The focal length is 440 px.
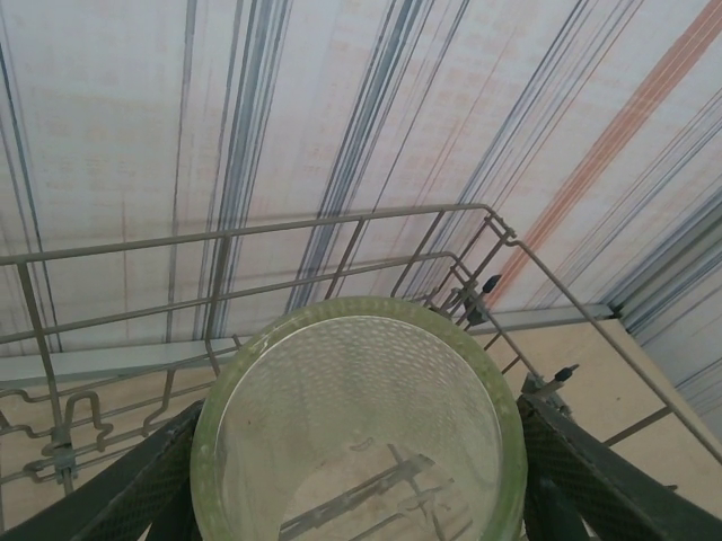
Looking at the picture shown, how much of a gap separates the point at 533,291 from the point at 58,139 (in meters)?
0.558

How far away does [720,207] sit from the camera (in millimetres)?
580

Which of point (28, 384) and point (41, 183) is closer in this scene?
point (41, 183)

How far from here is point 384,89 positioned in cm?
30.4

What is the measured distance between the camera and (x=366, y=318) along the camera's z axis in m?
0.093

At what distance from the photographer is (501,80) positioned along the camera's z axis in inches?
13.02

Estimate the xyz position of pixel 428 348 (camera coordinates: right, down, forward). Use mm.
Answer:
(15, 17, 91)

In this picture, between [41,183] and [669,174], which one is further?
[669,174]

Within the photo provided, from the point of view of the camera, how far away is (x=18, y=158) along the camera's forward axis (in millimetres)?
257

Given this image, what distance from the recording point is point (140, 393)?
14.13 inches

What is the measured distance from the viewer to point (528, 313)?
0.628 meters

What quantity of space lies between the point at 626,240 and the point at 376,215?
0.419m

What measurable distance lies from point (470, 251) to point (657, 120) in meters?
0.217

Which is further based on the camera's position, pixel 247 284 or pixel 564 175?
pixel 564 175

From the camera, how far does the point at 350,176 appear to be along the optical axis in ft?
1.152

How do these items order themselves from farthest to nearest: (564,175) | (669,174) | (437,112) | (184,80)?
(669,174)
(564,175)
(437,112)
(184,80)

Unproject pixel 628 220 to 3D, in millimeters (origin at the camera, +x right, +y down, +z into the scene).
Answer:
(342, -59, 547)

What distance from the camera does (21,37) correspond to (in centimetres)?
21.7

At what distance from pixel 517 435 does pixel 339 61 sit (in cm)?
26.1

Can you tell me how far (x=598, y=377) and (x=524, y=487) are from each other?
57.5 cm

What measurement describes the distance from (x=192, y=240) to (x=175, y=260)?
3.5cm

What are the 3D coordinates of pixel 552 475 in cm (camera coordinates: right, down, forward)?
(3.3, 3.4, 7.2)

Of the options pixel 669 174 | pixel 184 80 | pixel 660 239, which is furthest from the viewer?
pixel 660 239
